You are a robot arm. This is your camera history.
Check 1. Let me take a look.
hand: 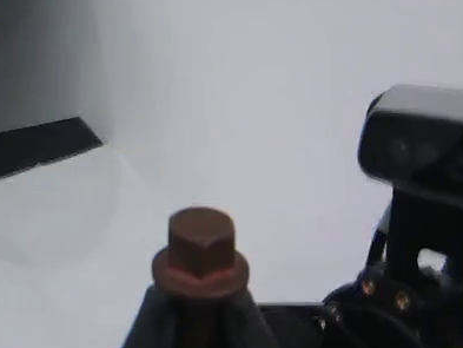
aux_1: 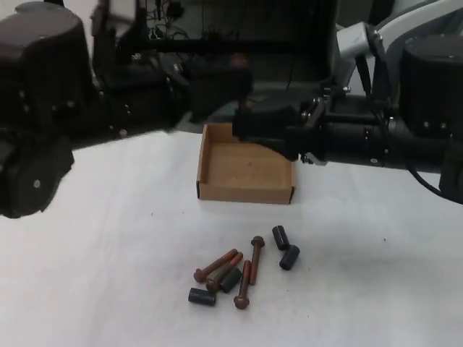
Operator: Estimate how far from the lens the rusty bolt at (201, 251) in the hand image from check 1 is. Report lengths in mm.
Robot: about 103 mm
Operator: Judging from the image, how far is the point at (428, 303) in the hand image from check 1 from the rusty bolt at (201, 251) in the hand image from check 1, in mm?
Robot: about 116 mm
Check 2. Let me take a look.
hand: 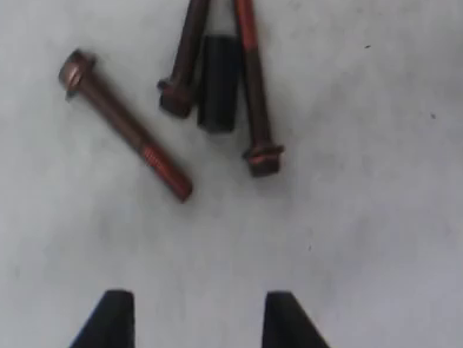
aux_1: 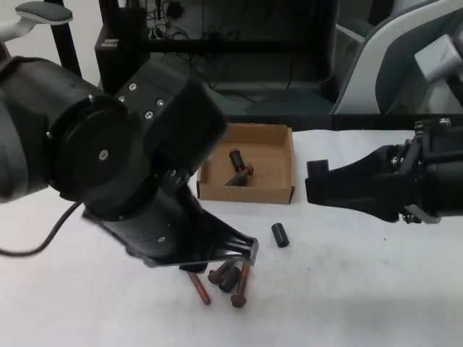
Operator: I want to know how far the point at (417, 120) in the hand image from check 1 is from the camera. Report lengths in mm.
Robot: about 180 mm
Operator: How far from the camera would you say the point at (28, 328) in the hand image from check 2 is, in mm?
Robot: about 253 mm
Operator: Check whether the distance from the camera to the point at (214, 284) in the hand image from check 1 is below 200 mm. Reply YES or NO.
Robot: YES
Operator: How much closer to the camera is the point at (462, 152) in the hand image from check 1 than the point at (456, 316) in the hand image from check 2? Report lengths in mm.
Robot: 110 mm
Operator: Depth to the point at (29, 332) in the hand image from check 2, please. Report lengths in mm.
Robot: about 253 mm
